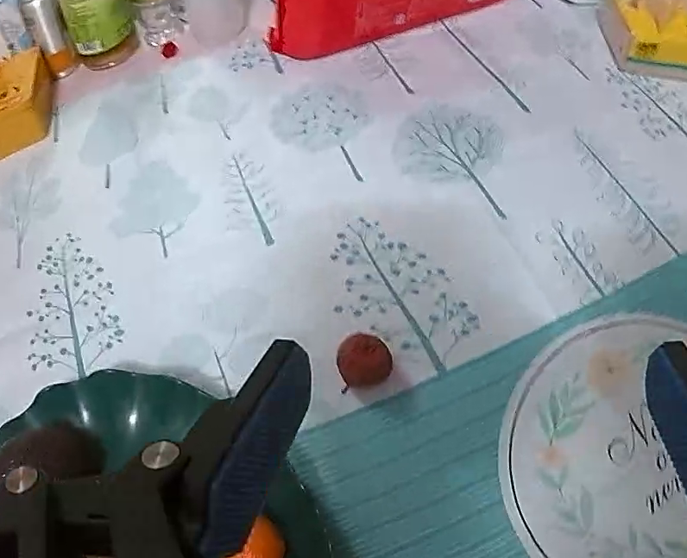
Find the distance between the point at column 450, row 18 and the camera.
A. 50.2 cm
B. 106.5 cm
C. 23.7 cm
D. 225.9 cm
A

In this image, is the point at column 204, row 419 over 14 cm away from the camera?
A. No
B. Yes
A

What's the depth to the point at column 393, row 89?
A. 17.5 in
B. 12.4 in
A

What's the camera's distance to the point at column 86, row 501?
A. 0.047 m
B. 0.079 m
B

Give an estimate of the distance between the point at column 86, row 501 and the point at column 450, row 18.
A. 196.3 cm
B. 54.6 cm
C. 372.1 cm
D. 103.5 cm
B

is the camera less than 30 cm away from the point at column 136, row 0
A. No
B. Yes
A

